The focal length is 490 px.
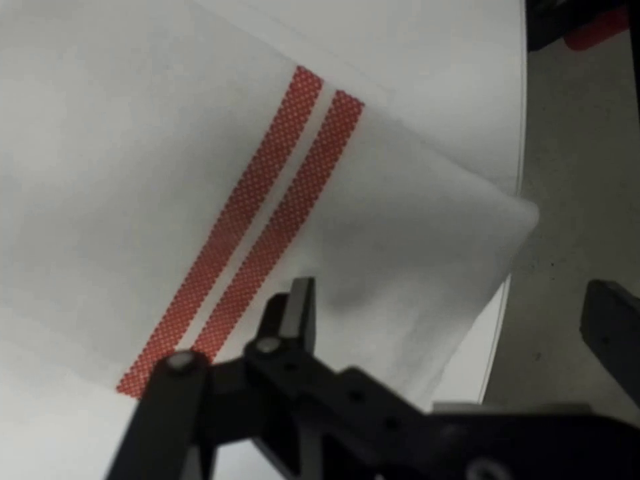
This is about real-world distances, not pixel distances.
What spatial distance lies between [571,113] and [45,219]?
3.011 ft

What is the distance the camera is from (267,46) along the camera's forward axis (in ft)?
0.574

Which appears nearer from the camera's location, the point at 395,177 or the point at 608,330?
the point at 608,330

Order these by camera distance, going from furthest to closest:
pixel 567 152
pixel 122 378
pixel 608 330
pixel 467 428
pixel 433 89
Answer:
pixel 567 152 > pixel 122 378 > pixel 433 89 > pixel 608 330 > pixel 467 428

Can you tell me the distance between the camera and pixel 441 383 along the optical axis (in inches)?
7.71

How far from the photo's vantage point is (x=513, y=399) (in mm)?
987

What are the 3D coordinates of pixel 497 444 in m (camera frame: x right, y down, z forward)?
(0.030, 0.034, 0.080)

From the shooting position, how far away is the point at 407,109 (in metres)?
0.178

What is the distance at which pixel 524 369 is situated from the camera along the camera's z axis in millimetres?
971

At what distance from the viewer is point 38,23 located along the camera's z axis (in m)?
0.176

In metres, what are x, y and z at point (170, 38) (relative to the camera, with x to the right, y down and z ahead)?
(-0.052, -0.071, 0.176)

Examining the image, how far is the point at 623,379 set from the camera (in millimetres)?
133

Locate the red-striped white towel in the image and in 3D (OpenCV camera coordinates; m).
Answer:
(395,220), at (0.029, -0.007, 0.184)

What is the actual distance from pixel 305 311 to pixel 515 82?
116 millimetres

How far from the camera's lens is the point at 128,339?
0.645 ft

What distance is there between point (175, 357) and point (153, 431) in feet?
0.068

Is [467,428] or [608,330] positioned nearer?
[467,428]

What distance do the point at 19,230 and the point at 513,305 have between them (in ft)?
2.990
